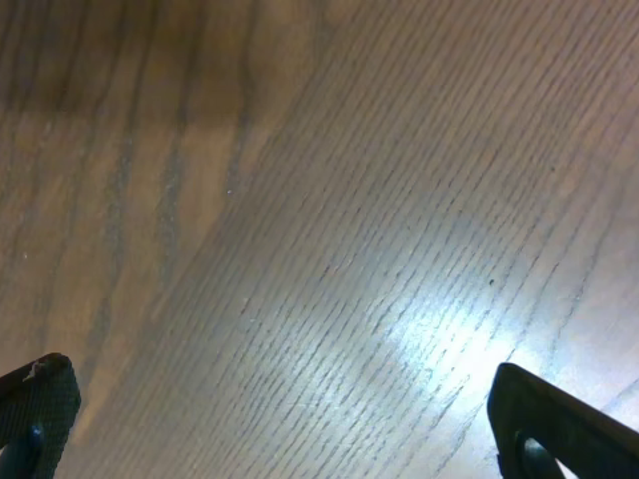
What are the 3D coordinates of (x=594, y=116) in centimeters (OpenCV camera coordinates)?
(11.3, -5.1, 18.9)

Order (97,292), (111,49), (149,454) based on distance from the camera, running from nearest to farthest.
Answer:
1. (111,49)
2. (97,292)
3. (149,454)

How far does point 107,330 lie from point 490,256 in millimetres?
174

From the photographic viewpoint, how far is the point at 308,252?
188 mm

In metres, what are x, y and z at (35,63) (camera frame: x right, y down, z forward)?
(-0.108, -0.067, 0.153)

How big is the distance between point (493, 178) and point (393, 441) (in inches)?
5.31

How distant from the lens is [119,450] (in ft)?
0.661

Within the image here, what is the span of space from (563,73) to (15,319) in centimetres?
25.4

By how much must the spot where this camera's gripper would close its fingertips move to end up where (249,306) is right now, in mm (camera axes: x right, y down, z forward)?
(-22, -5, 96)

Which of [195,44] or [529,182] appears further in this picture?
[529,182]

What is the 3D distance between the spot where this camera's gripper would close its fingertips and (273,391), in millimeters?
116

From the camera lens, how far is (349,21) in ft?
0.546

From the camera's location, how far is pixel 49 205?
167 mm

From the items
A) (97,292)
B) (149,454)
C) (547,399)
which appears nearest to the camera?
(547,399)

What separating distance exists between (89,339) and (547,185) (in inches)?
8.35

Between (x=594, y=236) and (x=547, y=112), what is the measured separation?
61 mm

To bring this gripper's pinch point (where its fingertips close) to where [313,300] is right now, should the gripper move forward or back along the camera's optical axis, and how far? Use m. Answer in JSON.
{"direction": "forward", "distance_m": 0.100}

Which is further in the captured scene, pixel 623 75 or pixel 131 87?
pixel 623 75

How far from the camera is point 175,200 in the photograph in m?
0.174

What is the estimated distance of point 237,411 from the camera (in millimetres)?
204

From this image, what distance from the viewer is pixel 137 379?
19.3 centimetres

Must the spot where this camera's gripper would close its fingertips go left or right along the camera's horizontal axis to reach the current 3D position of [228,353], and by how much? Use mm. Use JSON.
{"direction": "left", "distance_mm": 32}

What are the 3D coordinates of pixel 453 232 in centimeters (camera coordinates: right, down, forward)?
(5.8, -0.3, 19.4)

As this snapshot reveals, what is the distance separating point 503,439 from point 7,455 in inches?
3.82

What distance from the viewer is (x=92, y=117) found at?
161 millimetres

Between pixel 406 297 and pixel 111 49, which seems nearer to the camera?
pixel 111 49

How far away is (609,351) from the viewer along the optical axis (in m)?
0.221
